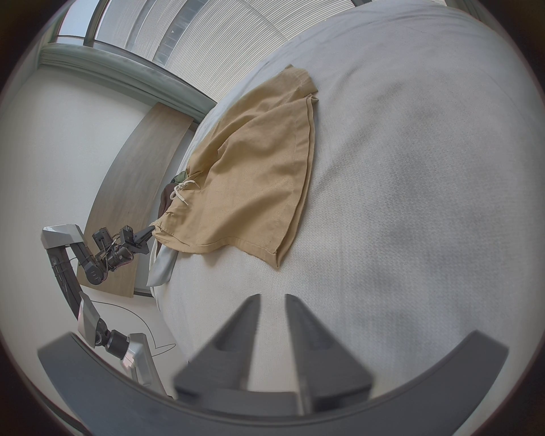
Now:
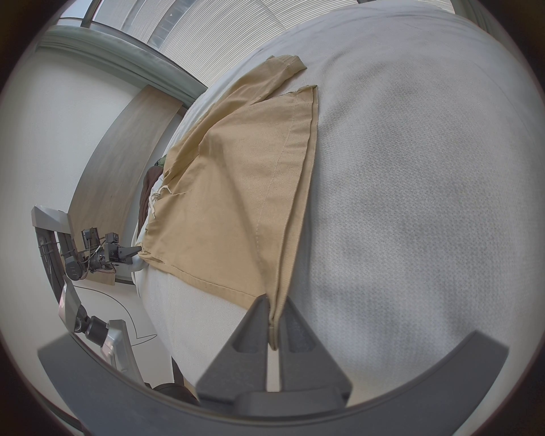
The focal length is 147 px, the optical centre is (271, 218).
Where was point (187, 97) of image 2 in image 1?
[197, 113]
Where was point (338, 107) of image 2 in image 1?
[360, 131]
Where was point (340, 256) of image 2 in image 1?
[370, 285]
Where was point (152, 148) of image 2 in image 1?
[166, 164]
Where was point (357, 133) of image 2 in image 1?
[382, 162]
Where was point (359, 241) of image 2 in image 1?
[387, 272]
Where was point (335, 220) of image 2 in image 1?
[364, 251]
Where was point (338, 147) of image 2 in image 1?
[364, 176]
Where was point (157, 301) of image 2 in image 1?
[181, 317]
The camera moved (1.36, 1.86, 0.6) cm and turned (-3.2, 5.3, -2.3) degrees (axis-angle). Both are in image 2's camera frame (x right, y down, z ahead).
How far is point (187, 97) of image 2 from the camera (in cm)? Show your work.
Same point in image 1: (197, 113)
Lens distortion: too large to triangulate
Estimated depth ≈ 93.6 cm
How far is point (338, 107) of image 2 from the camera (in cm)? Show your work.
Same point in image 1: (360, 131)
Lens distortion: too large to triangulate
Estimated depth ≈ 10.9 cm
